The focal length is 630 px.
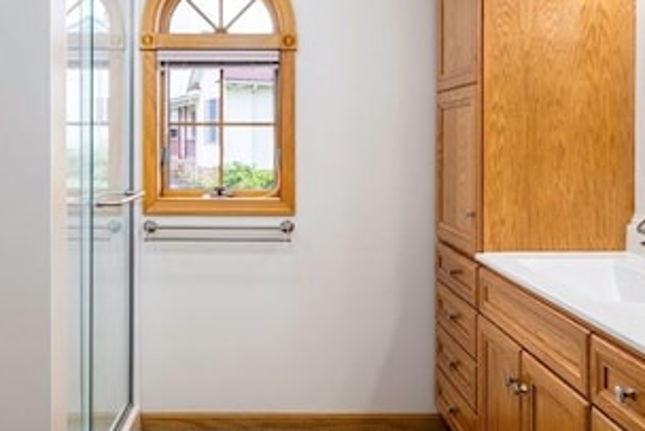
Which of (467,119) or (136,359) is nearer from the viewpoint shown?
(467,119)

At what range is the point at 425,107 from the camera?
295 cm

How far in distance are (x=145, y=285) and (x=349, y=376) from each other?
1.03m

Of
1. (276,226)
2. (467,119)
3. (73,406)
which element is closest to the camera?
(73,406)

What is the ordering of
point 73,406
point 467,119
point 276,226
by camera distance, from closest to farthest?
point 73,406 → point 467,119 → point 276,226

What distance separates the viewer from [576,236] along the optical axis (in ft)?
7.98

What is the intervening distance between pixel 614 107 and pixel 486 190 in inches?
21.9

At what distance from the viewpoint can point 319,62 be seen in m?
2.88

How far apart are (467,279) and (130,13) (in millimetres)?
1834

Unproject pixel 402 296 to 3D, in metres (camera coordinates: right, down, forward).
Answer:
(0.35, 0.36, 3.04)

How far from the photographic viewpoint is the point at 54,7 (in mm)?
1316

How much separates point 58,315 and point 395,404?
2003 mm

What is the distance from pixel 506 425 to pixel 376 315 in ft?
3.03

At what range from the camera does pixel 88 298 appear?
2285mm

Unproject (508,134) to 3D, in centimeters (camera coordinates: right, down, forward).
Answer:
(66, -30, 234)

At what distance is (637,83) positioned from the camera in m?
2.37

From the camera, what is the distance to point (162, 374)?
2976 mm

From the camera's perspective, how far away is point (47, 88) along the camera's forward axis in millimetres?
1306

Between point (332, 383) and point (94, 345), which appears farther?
point (332, 383)

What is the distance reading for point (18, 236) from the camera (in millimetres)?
1340

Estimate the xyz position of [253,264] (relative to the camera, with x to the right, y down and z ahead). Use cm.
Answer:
(-33, 22, 297)

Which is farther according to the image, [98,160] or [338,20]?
[338,20]

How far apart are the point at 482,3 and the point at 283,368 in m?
1.81
